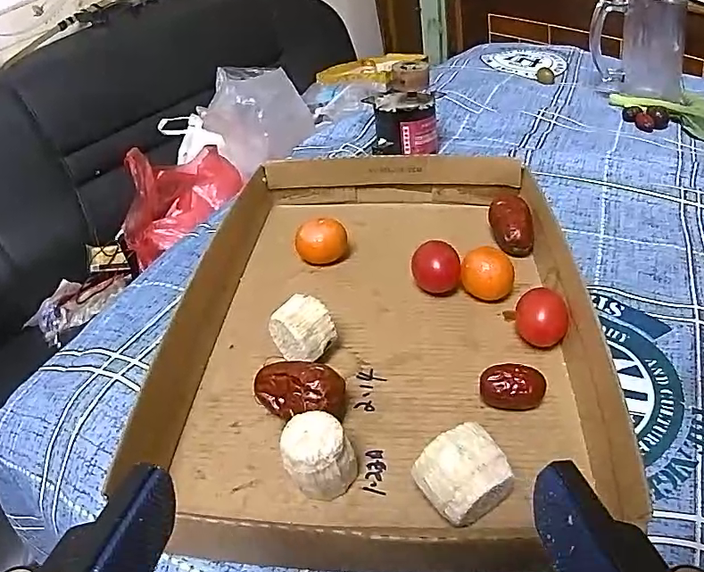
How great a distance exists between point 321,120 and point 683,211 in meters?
0.864

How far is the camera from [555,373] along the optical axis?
0.268 m

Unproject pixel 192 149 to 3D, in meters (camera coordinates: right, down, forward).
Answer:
(-0.314, -0.272, 1.035)

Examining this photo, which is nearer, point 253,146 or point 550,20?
point 253,146

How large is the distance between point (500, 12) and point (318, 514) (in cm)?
136.8

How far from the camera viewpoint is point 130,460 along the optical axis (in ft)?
0.673

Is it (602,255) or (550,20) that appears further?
(550,20)

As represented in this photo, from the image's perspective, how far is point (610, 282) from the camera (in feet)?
1.069

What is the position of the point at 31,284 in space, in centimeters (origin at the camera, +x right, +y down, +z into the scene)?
(-61.8, -1.2, 93.7)

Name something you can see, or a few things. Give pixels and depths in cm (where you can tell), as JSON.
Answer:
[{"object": "dark jar", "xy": [405, 116], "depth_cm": 46.8}, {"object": "glass mug", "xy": [644, 40]}, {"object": "shallow cardboard tray", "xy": [238, 236], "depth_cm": 36.1}]

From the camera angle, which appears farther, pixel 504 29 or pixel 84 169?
pixel 504 29

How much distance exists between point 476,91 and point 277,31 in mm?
889

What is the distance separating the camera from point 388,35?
5.215ft

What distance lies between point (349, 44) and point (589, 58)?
35.42 inches

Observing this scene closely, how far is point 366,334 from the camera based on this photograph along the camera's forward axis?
29.9cm

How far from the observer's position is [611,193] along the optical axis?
41.2 cm

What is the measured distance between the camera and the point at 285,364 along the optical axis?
9.90 inches

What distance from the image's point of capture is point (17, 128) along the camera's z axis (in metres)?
0.918
